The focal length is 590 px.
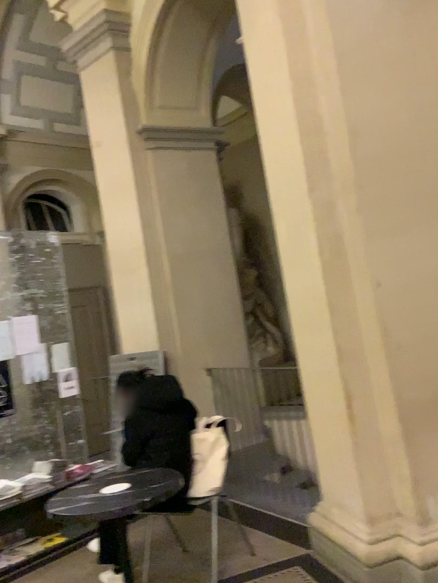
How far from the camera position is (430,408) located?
2.95 m

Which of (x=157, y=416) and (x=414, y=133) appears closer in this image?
(x=414, y=133)

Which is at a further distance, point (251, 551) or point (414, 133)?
point (251, 551)

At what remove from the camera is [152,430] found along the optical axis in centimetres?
343

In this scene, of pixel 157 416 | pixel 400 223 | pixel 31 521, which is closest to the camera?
pixel 400 223

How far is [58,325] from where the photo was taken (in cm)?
494

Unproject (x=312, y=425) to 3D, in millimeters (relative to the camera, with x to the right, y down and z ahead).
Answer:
(549, 785, 3485)

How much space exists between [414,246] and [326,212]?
48 centimetres

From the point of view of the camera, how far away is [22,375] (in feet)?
15.3

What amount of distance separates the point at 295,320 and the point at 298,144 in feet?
3.34

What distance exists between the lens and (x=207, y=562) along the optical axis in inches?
139

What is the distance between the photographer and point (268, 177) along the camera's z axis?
349cm

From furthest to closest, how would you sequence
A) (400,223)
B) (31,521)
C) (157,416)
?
(31,521) > (157,416) > (400,223)

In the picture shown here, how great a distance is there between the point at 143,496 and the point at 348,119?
2074 millimetres

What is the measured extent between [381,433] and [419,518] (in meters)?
0.43

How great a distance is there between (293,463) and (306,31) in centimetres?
315

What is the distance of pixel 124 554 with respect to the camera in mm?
3228

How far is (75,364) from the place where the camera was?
16.4ft

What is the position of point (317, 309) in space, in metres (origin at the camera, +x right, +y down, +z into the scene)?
(0.53, 0.10, 3.17)

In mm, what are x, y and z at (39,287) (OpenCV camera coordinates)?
(-1471, -37, 4844)

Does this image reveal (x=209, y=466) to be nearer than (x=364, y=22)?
No

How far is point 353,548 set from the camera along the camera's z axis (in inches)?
119

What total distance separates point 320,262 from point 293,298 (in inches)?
16.3
